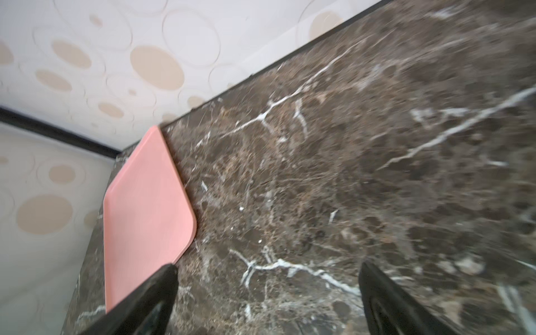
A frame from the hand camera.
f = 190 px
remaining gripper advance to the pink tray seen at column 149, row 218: 261 millimetres
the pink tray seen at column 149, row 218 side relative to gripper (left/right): left
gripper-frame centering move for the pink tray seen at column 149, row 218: 257 millimetres to the left and 195 millimetres down
